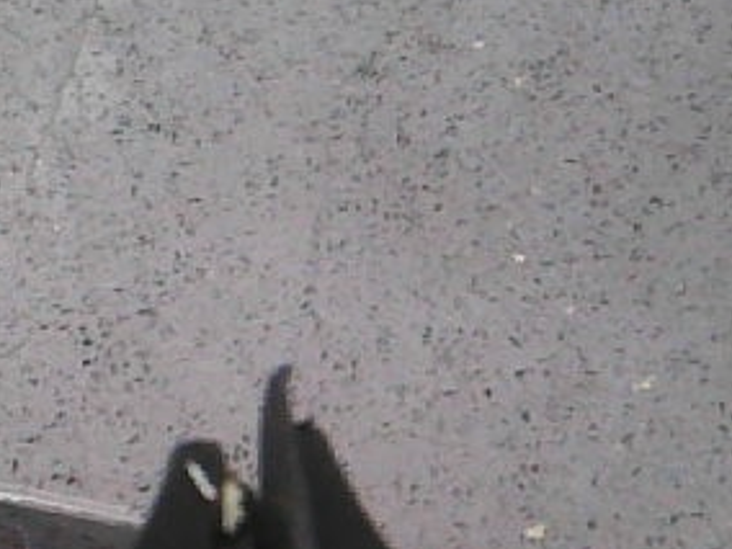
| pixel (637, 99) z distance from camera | 363 millimetres |
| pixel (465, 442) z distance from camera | 302 millimetres |
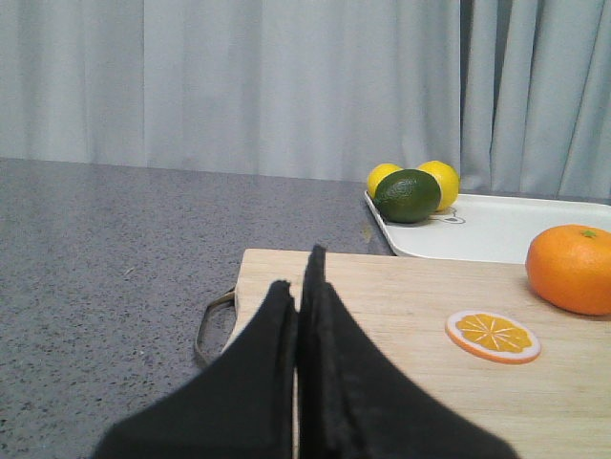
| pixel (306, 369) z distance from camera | 101 millimetres |
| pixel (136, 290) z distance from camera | 363 millimetres |
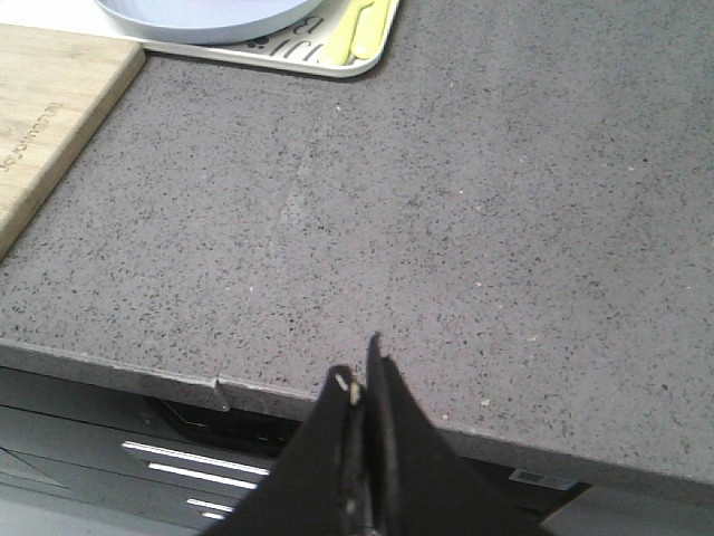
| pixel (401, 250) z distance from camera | 339 millimetres |
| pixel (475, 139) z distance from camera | 398 millimetres |
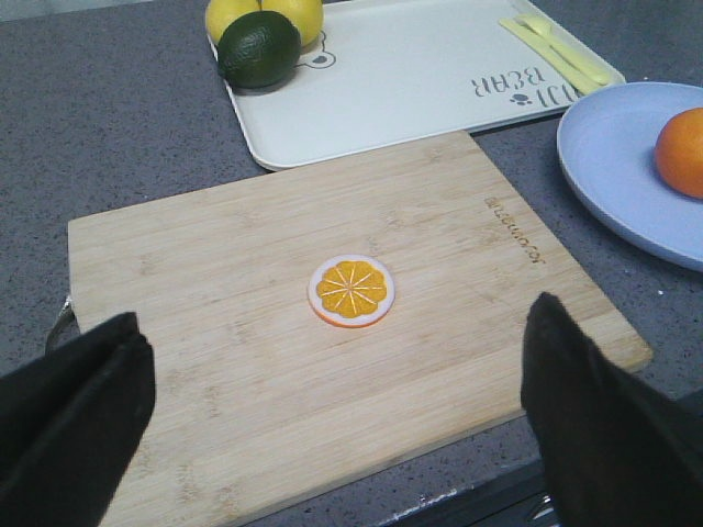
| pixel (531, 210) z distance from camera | 409 millimetres |
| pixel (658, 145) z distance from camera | 436 millimetres |
